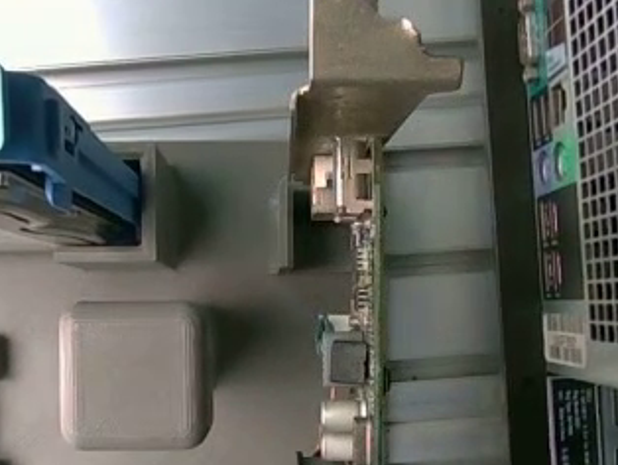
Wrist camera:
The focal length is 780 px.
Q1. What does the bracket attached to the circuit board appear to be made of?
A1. The bracket appears to be made of metal.

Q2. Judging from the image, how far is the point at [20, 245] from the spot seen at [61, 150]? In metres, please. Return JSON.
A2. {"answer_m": 0.108}

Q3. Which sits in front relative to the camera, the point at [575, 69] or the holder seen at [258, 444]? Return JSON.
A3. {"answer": "point at [575, 69]"}

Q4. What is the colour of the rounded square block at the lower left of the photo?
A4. The rounded square block is grey.

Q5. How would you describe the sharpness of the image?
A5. Slightly blurry and low in resolution.

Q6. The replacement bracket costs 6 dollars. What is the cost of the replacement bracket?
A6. The replacement bracket costs 6 dollars.

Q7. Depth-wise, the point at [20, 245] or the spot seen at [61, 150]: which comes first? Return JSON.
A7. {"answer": "spot seen at [61, 150]"}

